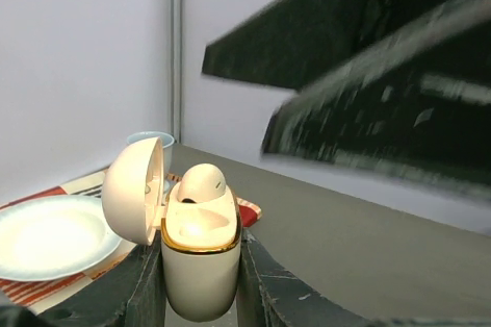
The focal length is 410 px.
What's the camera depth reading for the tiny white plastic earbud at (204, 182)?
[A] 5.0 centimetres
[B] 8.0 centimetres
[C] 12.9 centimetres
[C]
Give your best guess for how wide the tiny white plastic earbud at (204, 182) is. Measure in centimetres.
1.5 centimetres
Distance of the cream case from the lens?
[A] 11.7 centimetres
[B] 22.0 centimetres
[A]
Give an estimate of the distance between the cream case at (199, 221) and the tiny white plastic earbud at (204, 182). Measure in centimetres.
1.6 centimetres
